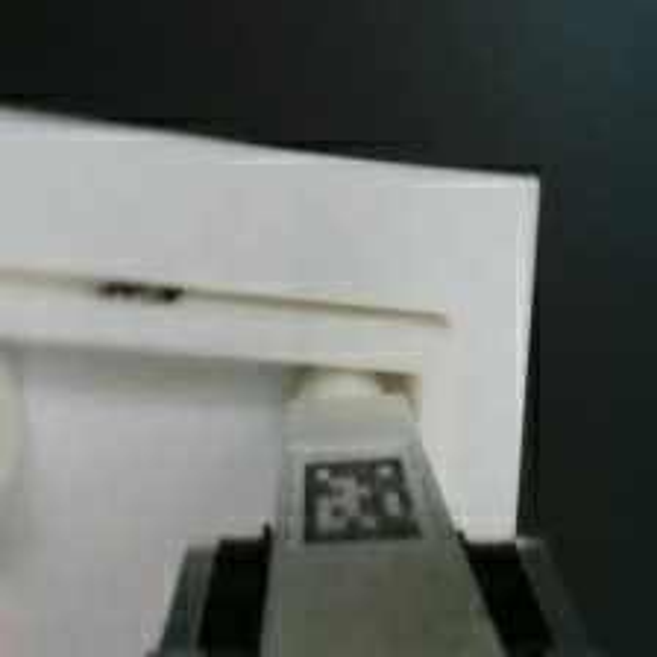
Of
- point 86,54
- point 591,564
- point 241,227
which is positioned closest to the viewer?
point 241,227

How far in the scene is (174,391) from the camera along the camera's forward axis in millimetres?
139

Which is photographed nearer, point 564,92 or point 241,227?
point 241,227

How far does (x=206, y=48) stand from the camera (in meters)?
0.133

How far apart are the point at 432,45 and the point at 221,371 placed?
0.082 metres

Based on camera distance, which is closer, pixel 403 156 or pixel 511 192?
pixel 511 192

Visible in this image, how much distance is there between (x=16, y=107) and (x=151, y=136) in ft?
0.185

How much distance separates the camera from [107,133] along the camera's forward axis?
109 mm

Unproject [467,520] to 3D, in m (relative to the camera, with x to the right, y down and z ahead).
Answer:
(0.035, 0.029, 0.121)

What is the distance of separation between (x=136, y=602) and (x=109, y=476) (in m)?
0.024

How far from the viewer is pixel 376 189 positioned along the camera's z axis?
0.110 metres

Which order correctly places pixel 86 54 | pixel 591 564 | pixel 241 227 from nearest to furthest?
1. pixel 241 227
2. pixel 86 54
3. pixel 591 564

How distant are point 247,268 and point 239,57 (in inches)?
1.67

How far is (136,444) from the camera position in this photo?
141mm

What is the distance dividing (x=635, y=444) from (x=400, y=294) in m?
0.092

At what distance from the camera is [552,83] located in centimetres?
13.7

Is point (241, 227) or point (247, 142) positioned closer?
point (241, 227)

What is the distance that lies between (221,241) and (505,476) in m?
0.079

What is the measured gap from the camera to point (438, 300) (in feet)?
0.374

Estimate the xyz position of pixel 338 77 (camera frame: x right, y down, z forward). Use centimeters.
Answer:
(0.2, -4.0, 13.5)

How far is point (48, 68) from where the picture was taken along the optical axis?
13.3 cm

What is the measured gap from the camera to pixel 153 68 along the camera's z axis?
133 mm

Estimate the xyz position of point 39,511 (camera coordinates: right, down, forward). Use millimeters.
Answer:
(-91, 33, 143)
